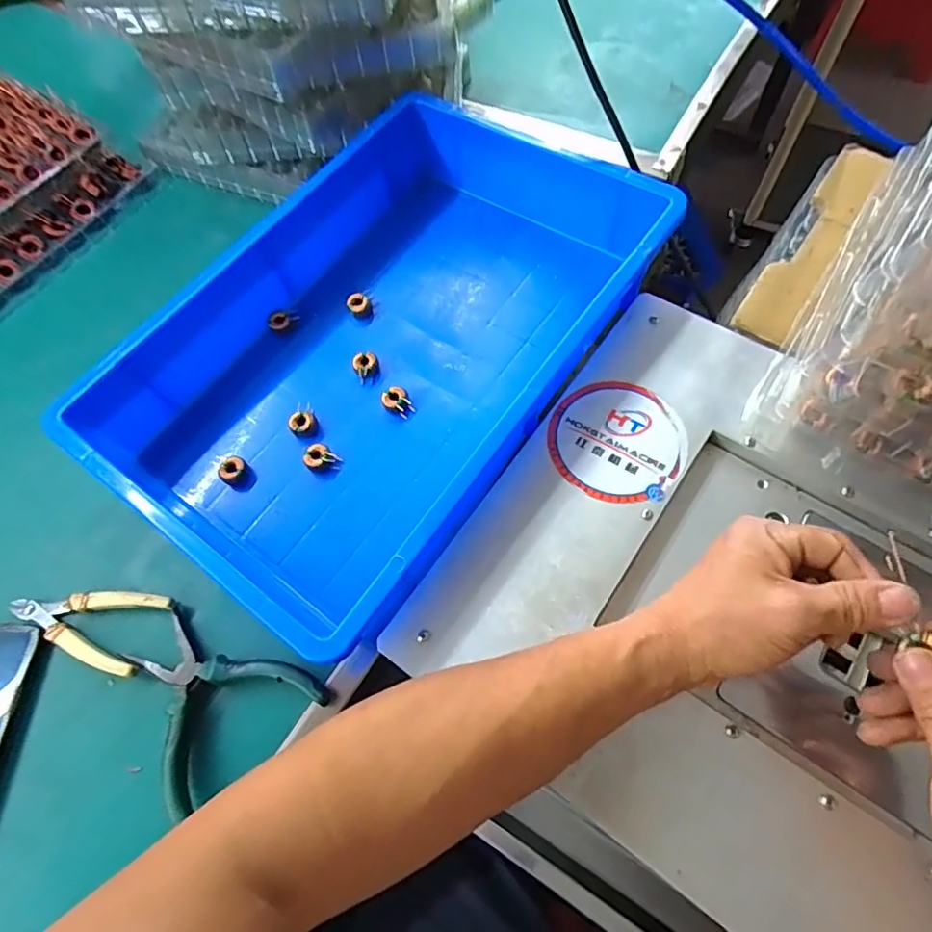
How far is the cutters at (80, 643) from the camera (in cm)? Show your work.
Edges: (9, 610), (172, 602)
Actual span ~ 12.0 cm
Span in the image = sqrt((172 - 9)**2 + (610 - 602)**2) = 163 px
Focal length ~ 550 px
Depth = focal length * actual span / span in the image = 550 * 12.0 / 163 = 40.5 cm
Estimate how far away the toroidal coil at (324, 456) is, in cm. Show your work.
Edges: (302, 460), (341, 460)
Actual span ~ 3.2 cm
Span in the image = 341 - 302 = 39 px
Depth = focal length * actual span / span in the image = 550 * 3.2 / 39 = 45.1 cm
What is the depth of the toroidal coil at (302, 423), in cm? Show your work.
Edges: (287, 423), (318, 423)
Actual span ~ 2.7 cm
Span in the image = 318 - 287 = 31 px
Depth = focal length * actual span / span in the image = 550 * 2.7 / 31 = 47.9 cm
